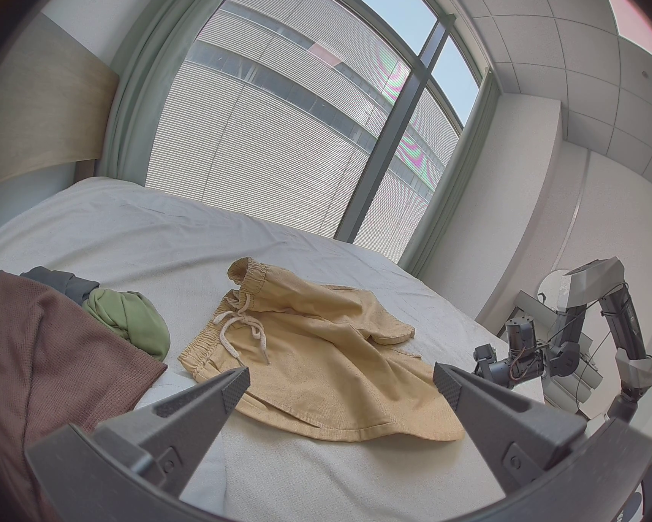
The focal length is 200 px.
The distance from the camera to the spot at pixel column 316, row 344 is 316 millimetres.
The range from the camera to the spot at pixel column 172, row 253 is 381 millimetres.
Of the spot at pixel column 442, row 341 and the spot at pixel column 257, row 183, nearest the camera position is the spot at pixel column 442, row 341.
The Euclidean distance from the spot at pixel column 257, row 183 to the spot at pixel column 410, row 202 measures 1326 millimetres.
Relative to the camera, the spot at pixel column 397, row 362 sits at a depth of 357 millimetres.
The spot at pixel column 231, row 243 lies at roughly 578 millimetres from the camera.
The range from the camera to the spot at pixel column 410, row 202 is 1694 millimetres.
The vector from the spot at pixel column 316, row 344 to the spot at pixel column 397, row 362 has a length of 180 millimetres.
